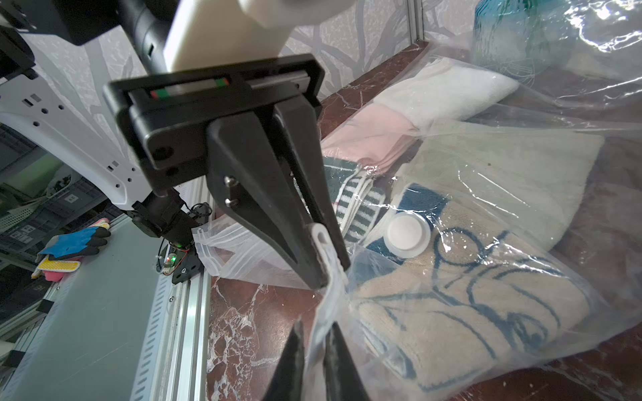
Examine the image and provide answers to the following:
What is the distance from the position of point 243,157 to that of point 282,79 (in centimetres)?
5.0

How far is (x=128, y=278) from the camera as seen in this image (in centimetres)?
52.6

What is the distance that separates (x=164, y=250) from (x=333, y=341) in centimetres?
54.7

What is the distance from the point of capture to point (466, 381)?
0.197m

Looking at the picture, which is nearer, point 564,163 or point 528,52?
point 564,163

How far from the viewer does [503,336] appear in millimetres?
198

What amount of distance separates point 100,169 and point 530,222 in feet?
1.834

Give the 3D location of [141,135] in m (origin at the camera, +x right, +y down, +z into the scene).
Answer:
(-0.065, -0.023, 0.085)

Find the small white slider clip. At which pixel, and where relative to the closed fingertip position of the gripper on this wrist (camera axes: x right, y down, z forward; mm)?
[320, 240], offset (2, -33, 15)

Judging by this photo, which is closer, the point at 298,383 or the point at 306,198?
the point at 298,383

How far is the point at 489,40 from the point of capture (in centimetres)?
39.8

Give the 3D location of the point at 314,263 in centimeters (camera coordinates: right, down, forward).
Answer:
(0.0, 2.7, 10.5)

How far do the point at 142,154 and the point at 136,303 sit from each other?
517 mm

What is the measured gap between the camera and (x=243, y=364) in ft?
1.001

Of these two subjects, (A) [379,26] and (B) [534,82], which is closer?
(B) [534,82]

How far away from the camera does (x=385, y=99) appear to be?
454 millimetres

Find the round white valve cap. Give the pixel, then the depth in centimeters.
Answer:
(408,234), 26.5 centimeters

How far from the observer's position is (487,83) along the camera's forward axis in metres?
0.373

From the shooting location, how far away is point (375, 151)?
37.6 cm
